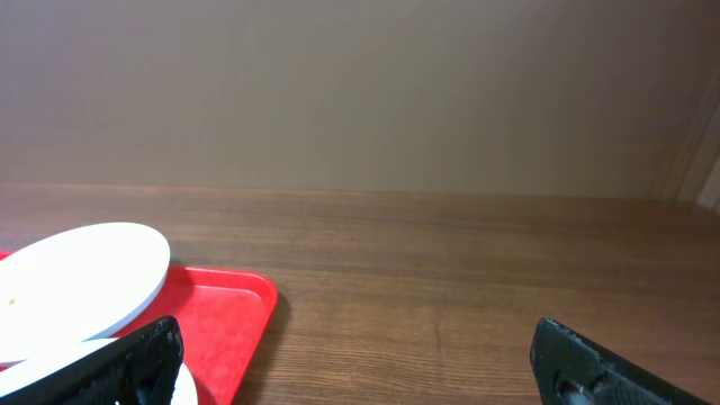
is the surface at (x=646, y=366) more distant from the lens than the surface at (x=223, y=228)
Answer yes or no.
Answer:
No.
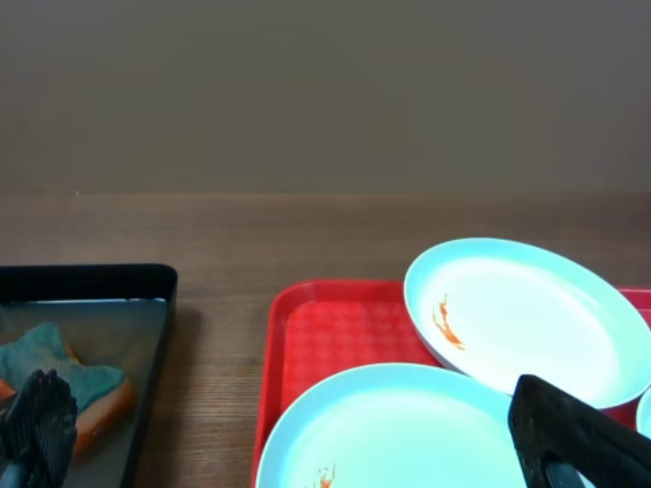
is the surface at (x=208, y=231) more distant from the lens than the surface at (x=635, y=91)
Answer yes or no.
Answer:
No.
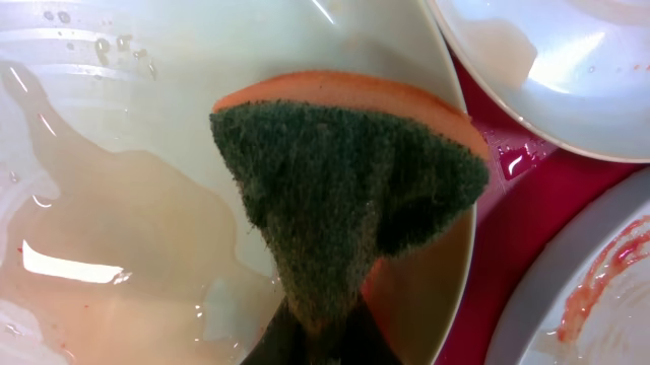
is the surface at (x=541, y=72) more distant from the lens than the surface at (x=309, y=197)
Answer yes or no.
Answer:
Yes.
